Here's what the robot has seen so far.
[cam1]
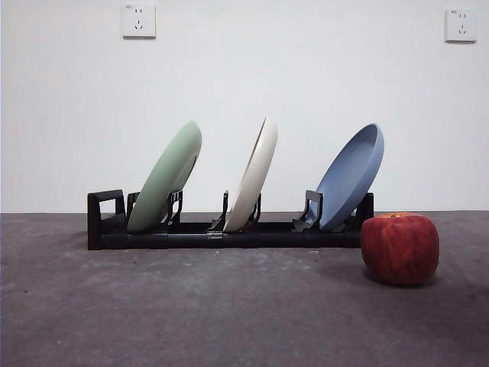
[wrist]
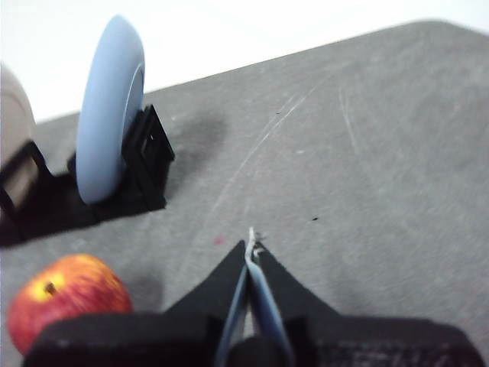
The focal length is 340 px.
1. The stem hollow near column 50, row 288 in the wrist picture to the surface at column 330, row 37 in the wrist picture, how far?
0.696 meters.
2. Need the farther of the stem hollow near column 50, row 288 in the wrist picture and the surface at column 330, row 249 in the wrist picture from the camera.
The surface at column 330, row 249 in the wrist picture.
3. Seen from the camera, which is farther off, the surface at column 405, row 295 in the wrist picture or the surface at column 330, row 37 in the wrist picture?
The surface at column 330, row 37 in the wrist picture.
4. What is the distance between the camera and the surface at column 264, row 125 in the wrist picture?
0.488 meters.
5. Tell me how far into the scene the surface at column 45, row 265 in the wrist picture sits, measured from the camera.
0.350 meters.
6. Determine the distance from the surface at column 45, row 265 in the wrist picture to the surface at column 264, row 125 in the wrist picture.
0.312 meters.
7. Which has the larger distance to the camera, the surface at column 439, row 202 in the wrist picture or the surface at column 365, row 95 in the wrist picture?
The surface at column 365, row 95 in the wrist picture.
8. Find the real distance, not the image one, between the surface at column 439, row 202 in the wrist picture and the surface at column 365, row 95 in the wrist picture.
0.240 meters.
